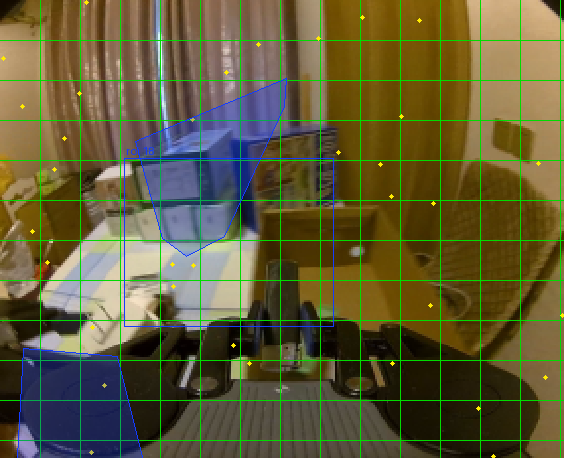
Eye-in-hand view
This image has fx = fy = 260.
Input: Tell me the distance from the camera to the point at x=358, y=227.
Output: Somewhere near 48.7 cm.
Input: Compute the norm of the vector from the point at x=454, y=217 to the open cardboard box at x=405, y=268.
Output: 56.6 cm or so.
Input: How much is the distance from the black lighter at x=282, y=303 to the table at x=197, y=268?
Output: Looks like 45.1 cm.
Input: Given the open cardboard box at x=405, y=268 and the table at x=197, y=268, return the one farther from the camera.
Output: The table, by depth.
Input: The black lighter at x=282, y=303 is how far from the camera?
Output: 14.4 cm.
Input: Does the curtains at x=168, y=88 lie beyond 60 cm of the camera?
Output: yes
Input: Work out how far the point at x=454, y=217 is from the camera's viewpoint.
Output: Roughly 74.0 cm.
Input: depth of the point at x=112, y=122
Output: Depth: 133.5 cm.
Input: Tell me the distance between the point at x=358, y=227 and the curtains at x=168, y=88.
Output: It's about 143.0 cm.
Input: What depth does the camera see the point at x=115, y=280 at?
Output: I'd say 52.1 cm.
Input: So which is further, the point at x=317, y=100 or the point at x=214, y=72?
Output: Looks like the point at x=214, y=72.
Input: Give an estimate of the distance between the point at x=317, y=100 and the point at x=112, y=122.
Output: The distance is about 136.0 cm.
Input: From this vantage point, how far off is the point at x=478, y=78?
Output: Depth: 54.4 cm.
